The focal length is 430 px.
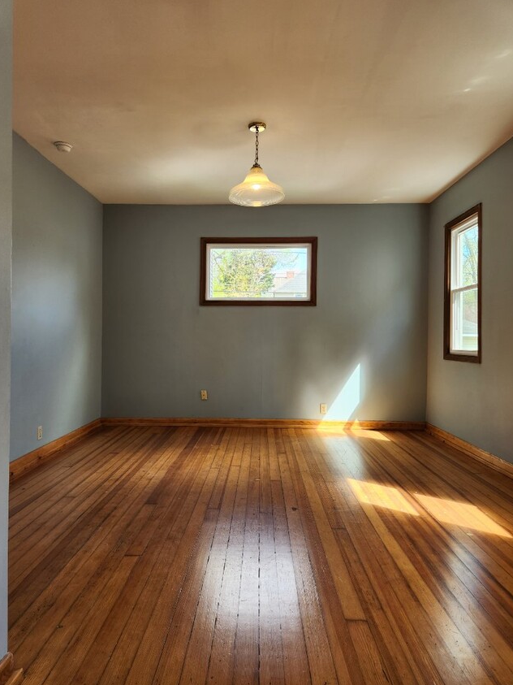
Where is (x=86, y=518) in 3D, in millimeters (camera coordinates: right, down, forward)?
(-1076, 1109, 2705)

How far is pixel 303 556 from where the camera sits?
7.36ft

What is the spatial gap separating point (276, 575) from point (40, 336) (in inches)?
128

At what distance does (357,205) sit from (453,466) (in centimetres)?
346

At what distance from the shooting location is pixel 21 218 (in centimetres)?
380

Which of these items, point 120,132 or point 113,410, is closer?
point 120,132

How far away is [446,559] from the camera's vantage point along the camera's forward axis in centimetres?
223

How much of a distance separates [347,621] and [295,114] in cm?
334

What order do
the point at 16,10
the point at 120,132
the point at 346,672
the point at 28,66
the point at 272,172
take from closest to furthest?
1. the point at 346,672
2. the point at 16,10
3. the point at 28,66
4. the point at 120,132
5. the point at 272,172

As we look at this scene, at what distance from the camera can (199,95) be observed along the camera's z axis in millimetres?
3099

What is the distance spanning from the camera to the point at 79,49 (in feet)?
8.58

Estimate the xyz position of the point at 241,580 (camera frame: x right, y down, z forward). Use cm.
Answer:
(-7, 111, 200)

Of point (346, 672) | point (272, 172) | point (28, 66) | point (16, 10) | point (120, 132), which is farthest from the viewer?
point (272, 172)

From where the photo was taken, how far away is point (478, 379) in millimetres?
4300

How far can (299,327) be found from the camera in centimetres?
571

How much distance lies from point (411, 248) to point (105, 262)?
4109 millimetres

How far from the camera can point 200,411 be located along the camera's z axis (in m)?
5.73

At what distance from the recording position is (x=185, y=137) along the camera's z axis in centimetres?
377

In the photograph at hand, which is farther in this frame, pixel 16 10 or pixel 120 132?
pixel 120 132

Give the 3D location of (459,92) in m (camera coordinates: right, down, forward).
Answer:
(1.43, -1.77, 3.05)

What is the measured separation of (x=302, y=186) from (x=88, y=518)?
4082 millimetres

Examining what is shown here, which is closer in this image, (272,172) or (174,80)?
(174,80)

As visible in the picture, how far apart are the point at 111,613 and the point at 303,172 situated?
13.9ft
